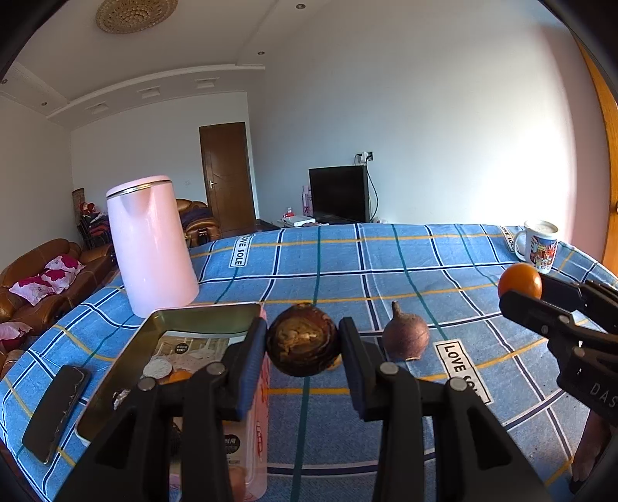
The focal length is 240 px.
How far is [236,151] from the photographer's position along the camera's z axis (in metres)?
4.002

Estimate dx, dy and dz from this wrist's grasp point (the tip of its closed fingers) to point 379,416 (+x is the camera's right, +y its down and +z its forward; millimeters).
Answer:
(27, 17, -65)

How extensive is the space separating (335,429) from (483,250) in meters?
0.467

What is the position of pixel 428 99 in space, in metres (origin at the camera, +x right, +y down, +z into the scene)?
(0.768, -1.005, 1.021)

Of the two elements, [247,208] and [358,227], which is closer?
[358,227]

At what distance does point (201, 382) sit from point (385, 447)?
62 mm

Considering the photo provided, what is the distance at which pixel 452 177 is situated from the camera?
1110 millimetres

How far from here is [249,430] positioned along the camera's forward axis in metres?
0.118

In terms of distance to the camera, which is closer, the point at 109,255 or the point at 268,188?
the point at 109,255

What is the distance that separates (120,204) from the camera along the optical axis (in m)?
0.262

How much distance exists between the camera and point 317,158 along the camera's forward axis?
2298 mm

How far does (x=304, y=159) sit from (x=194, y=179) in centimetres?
231.4

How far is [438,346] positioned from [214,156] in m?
4.523

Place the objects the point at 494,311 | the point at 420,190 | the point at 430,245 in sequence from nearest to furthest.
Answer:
the point at 494,311 < the point at 430,245 < the point at 420,190

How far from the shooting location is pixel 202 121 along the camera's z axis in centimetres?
347.2

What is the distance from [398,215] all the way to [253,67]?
10.888 feet

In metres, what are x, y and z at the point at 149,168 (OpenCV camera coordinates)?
(-2.675, -1.664, 3.252)

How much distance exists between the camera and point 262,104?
3152 mm

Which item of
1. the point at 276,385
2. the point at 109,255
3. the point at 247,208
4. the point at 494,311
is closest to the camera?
the point at 276,385

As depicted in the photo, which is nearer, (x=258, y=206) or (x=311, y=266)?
(x=311, y=266)

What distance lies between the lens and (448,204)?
119.3cm

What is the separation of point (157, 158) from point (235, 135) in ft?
5.036

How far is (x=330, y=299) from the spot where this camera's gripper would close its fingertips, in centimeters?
21.5

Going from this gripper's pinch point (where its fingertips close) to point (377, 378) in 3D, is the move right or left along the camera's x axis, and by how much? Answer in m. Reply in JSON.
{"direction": "right", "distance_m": 0.027}

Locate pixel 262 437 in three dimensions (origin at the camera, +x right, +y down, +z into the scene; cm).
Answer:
(-2.9, 12.6, 13.6)

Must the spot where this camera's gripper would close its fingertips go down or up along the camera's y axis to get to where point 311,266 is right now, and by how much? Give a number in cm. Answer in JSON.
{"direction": "up", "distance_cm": 3.1}

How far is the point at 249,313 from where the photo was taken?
262mm
